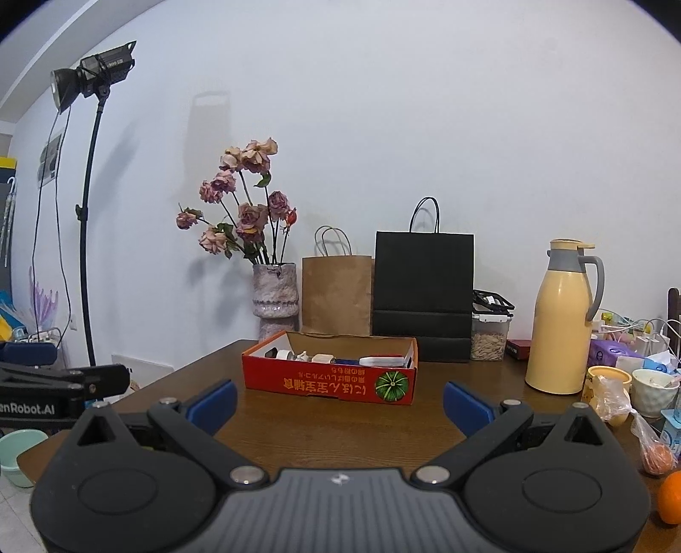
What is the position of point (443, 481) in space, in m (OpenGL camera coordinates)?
(0.020, -0.035, -0.054)

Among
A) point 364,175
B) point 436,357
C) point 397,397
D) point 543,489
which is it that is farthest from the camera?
point 364,175

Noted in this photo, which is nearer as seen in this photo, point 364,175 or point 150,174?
point 364,175

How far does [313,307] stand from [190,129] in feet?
2.727

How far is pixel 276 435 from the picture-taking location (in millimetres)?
428

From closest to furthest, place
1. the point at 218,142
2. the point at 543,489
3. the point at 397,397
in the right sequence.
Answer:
the point at 543,489 → the point at 397,397 → the point at 218,142

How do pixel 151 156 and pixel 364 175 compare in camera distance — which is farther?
pixel 151 156

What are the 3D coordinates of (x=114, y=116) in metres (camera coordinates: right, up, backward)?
(-1.104, 0.928, -1.021)

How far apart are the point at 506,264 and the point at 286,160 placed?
734mm

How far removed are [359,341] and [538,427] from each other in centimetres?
68.5

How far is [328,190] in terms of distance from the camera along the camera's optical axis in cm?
89.0

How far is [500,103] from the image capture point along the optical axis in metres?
0.740

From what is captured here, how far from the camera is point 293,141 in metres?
0.890

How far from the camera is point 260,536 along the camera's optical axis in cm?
3.9

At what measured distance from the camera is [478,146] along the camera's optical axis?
2.562ft

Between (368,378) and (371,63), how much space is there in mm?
956

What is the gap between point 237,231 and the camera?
74.2 centimetres

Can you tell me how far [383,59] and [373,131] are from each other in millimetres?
290

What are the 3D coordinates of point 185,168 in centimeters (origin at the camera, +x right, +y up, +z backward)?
(-57.5, 51.2, -97.9)

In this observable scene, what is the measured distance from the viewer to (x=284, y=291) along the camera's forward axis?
33.32 inches

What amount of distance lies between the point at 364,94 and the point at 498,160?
1.501 feet

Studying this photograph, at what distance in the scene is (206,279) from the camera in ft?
3.336

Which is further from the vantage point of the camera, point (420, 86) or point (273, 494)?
point (420, 86)
